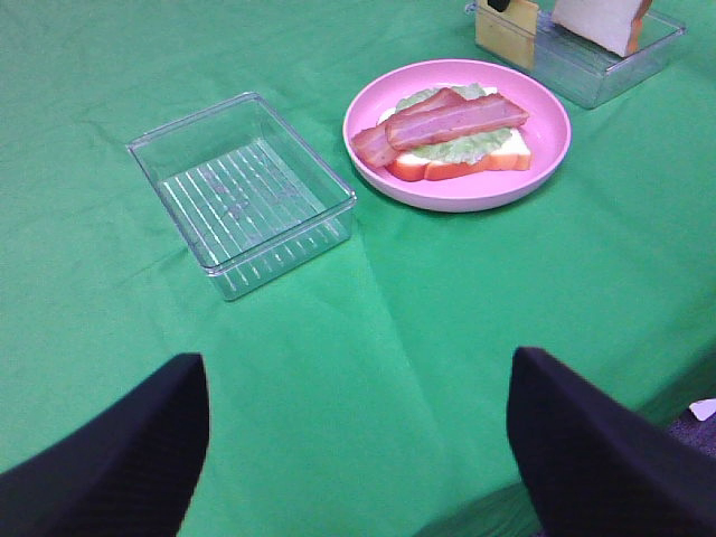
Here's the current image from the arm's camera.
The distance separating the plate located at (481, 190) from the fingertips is 0.404 m.
